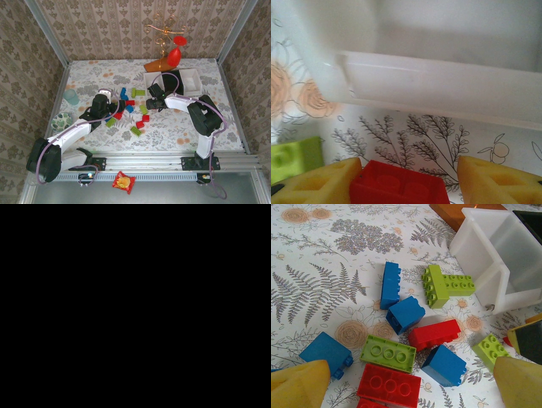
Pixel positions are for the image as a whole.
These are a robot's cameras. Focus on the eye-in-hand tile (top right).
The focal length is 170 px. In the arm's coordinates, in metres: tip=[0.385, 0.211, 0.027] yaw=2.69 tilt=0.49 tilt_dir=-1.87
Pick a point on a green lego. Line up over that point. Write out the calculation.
Green lego: at (296, 157)
Where the gripper would land: (410, 165)
Gap right in the picture ≈ -0.062 m
Gap up in the picture ≈ 0.006 m
Picture right, in the arm's axes = (cos(yaw), sin(yaw)) = (cos(2.69), sin(2.69)) = (-0.900, 0.436)
Picture up, in the arm's axes = (-sin(yaw), cos(yaw)) = (-0.436, -0.900)
Move = gap right × picture right + gap up × picture up = -0.062 × (-0.900, 0.436) + 0.006 × (-0.436, -0.900) = (0.053, -0.032) m
Target = tip + move = (0.385, 0.211) + (0.053, -0.032) = (0.438, 0.179) m
Distance to move = √(0.053² + (-0.032)²) = 0.062 m
Lined up before the move (within 0.02 m)? 0.062 ≥ 0.02, so no
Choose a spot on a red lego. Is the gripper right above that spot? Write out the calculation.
Red lego: at (398, 187)
Where the gripper would land: (410, 165)
Gap right in the picture ≈ -0.005 m
Gap up in the picture ≈ -0.007 m
Picture right, in the arm's axes = (cos(yaw), sin(yaw)) = (cos(2.69), sin(2.69)) = (-0.900, 0.436)
Picture up, in the arm's axes = (-sin(yaw), cos(yaw)) = (-0.436, -0.900)
Move = gap right × picture right + gap up × picture up = -0.005 × (-0.900, 0.436) + (-0.007) × (-0.436, -0.900) = (0.008, 0.004) m
Target = tip + move = (0.385, 0.211) + (0.008, 0.004) = (0.393, 0.215) m
Distance to move = √(0.008² + 0.004²) = 0.009 m
Lined up (within 0.02 m)? 0.009 < 0.02, so yes
